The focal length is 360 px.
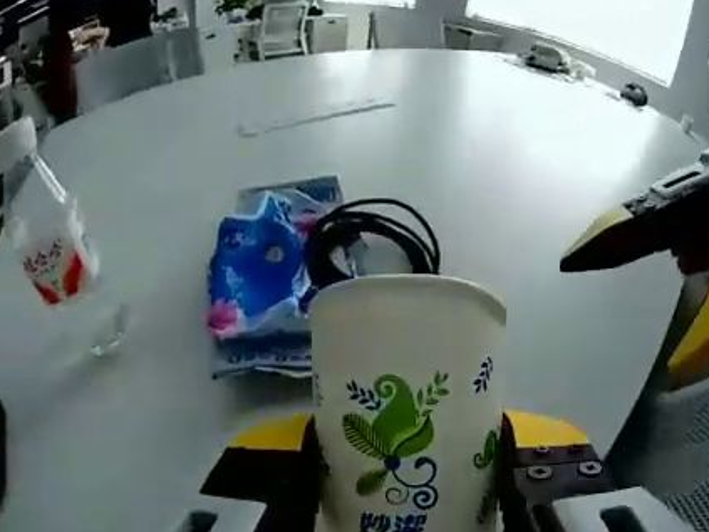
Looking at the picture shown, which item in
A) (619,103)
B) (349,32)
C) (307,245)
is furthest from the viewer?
(349,32)

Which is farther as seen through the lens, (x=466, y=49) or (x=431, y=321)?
(x=466, y=49)

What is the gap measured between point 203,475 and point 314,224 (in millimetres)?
203

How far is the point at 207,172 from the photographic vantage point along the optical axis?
41.3 centimetres

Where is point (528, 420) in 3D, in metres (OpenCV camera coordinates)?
(0.051, 0.047, 0.090)

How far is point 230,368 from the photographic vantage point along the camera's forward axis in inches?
7.67

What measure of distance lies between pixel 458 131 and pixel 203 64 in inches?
34.36

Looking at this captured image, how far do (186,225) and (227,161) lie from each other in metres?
0.136

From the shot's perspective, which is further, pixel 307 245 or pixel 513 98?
pixel 513 98

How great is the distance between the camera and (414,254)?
28.1 centimetres

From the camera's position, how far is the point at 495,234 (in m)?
0.327

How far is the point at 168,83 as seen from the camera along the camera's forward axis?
839 mm

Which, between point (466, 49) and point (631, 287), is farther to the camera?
point (466, 49)

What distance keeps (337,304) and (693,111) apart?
249.5 centimetres

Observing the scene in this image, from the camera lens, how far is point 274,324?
205 millimetres

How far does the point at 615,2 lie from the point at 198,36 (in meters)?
2.482

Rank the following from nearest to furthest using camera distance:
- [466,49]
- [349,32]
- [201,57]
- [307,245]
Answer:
[307,245] → [201,57] → [466,49] → [349,32]

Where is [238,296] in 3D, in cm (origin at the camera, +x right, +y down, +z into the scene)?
(-8.0, 2.1, 23.6)

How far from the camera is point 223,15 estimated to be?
2.757 metres

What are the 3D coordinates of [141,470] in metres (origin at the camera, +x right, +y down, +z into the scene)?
(-0.136, 0.122, 0.161)

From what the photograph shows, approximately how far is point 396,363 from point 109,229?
1.270 ft

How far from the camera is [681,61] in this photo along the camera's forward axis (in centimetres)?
115.6

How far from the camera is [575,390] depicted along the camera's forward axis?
0.199 metres
